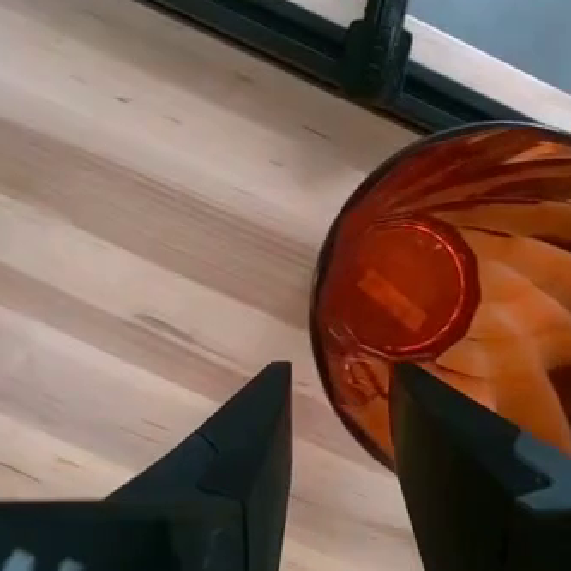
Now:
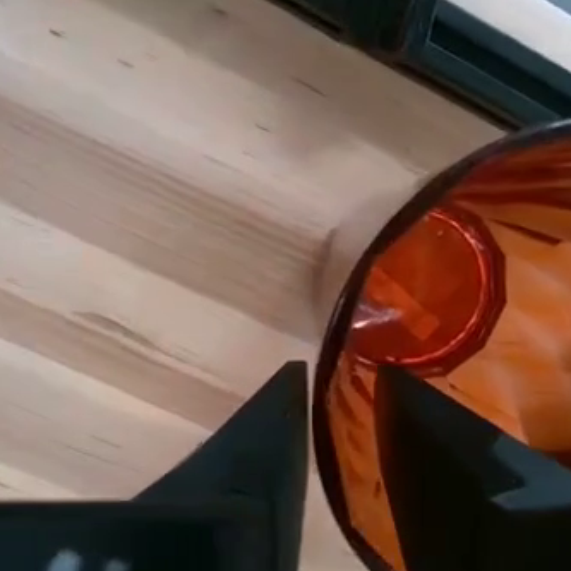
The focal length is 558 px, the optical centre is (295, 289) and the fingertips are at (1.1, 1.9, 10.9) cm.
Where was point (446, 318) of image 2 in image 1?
[432, 311]
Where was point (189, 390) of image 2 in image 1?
[222, 378]
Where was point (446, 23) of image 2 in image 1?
[418, 79]
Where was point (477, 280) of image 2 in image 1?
[456, 279]
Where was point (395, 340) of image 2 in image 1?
[391, 331]
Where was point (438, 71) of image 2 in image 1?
[411, 113]
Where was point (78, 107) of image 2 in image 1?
[137, 154]
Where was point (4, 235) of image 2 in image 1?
[78, 254]
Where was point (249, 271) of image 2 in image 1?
[268, 277]
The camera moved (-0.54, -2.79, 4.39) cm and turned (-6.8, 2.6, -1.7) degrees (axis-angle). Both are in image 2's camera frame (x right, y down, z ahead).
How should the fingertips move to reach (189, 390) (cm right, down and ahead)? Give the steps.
In image 1: (222, 378)
Lens distortion: small
Corrected for the turn = (222, 378) rotated by (6.8, -2.6, 1.7) degrees = (195, 309)
Parallax in y = 309 − 390 = -81 px
Pixels from centre = 309 − 289 = 20 px
Depth = (focal length × move down − pixels from centre × move ahead) ÷ parallax = (558 × (-2.79) − 20 × 4.39) ÷ (-81) = (-1556.82 − 87.8) ÷ (-81) = -1644.62 ÷ (-81) = 20.3 cm
Right of the camera = (x − centre x) × depth ÷ focal length = (189 − 295) × 20.3 ÷ 558 = -3.9 cm
Down from the camera = (y − centre y) × depth ÷ focal length = (390 − 289) × 20.3 ÷ 558 = 3.7 cm
Offset = (right, down, depth) − fingertips = (-3.9, 3.7, 20.3) − (1.1, 1.9, 10.9) = (-5.0, 1.8, 9.4) cm
If I closed now, would that point be between the fingertips? no
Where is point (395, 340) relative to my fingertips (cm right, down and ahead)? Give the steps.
In image 1: (391, 331)
Lens distortion: small
Corrected for the turn = (391, 331) rotated by (6.8, -2.6, 1.7) degrees = (365, 267)
Parallax in y = 267 − 340 = -73 px
Pixels from centre = 267 − 289 = -22 px
Depth = (focal length × move down − pixels from centre × move ahead) ÷ parallax = (558 × (-2.79) − (-22) × 4.39) ÷ (-73) = (-1556.82 − (-96.58)) ÷ (-73) = -1460.24 ÷ (-73) = 20.0 cm
Right of the camera = (x − centre x) × depth ÷ focal length = (395 − 295) × 20.0 ÷ 558 = 3.6 cm
Down from the camera = (y − centre y) × depth ÷ focal length = (340 − 289) × 20.0 ÷ 558 = 1.8 cm
Offset = (right, down, depth) − fingertips = (3.6, 1.8, 20.0) − (1.1, 1.9, 10.9) = (2.5, -0.1, 9.1) cm
If I closed now, would that point be between the fingertips? no
